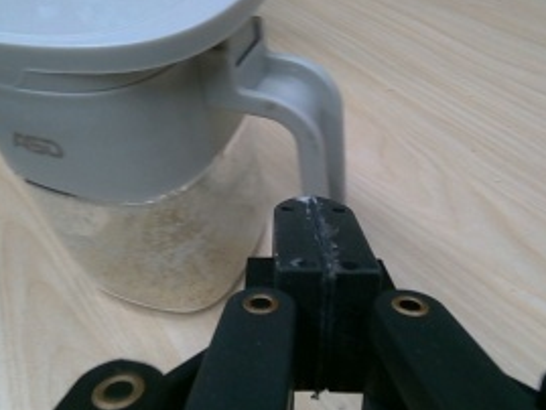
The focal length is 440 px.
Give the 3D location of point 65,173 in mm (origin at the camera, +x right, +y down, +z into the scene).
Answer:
(-56, -9, 118)

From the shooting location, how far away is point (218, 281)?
0.168 metres

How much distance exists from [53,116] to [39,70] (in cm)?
1.2

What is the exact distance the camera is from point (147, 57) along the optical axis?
90 millimetres

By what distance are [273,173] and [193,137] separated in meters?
0.109

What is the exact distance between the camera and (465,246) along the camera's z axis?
0.620ft

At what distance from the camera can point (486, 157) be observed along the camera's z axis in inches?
8.85

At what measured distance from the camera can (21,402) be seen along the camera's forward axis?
15.5cm

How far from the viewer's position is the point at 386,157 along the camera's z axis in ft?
0.752

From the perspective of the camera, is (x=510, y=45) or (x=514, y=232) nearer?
(x=514, y=232)

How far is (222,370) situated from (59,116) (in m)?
0.076

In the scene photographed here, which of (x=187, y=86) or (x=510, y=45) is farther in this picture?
(x=510, y=45)

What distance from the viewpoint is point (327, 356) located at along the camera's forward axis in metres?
0.079

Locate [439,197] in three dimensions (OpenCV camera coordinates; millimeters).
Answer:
(78, -3, 209)

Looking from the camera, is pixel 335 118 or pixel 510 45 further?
pixel 510 45

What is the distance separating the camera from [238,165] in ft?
0.494

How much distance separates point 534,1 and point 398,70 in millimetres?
151

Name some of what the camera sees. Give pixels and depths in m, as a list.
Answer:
- white handle [313, 108]: 0.122 m
